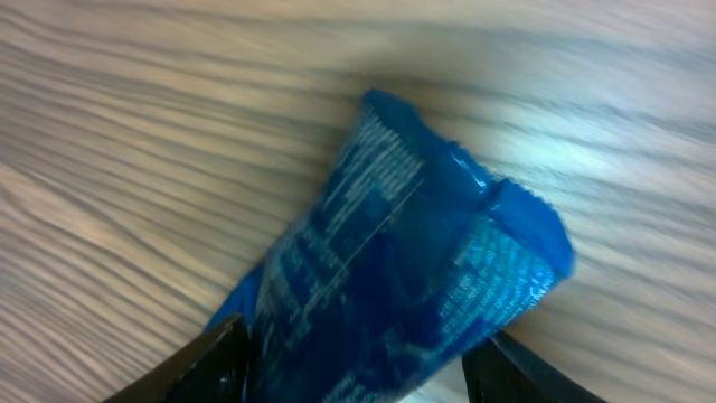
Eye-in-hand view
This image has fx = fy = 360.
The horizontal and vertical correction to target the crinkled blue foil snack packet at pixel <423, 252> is 0.01 meters right and 0.04 meters up.
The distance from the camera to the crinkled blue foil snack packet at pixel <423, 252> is 0.07 meters.
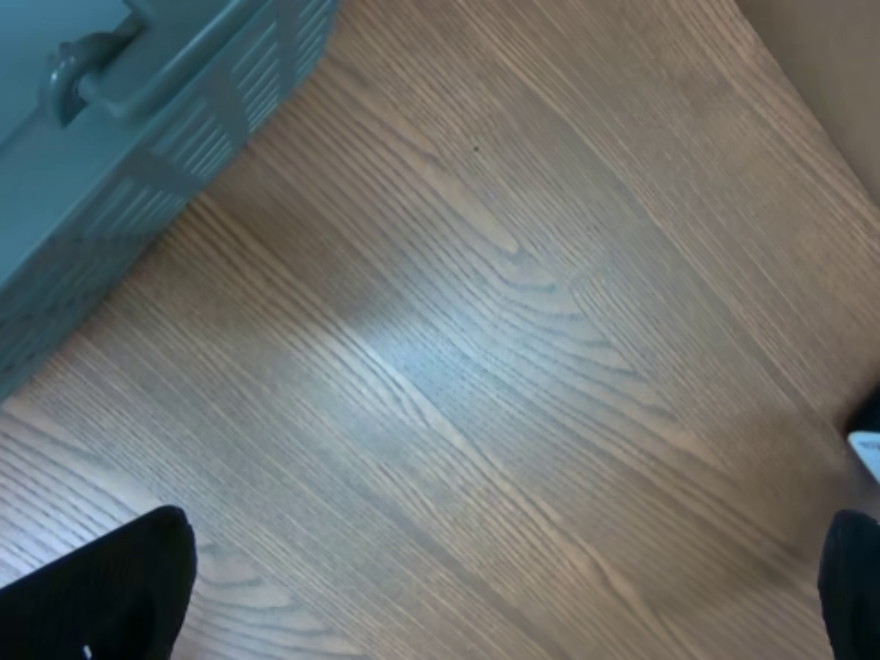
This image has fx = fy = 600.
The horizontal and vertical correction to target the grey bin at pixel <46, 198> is 0.12 meters left and 0.03 meters up.
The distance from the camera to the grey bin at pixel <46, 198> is 0.16 meters.
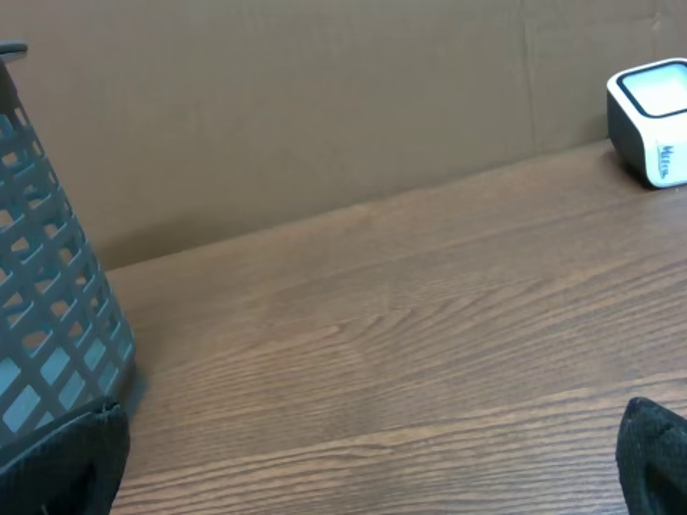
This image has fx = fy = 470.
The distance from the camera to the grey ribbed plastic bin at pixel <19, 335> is 0.27 meters.
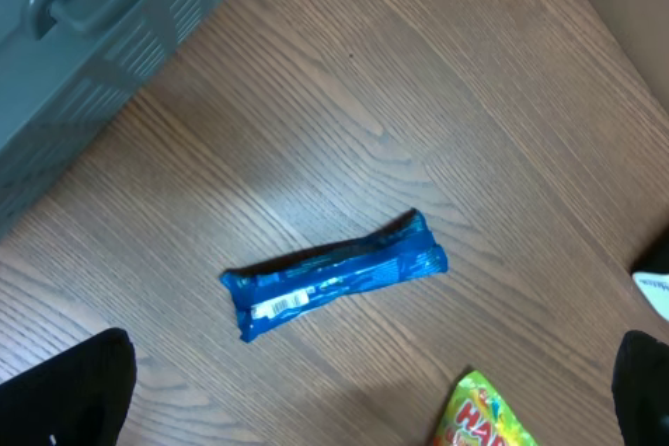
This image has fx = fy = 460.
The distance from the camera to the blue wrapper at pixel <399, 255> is 0.40 meters.
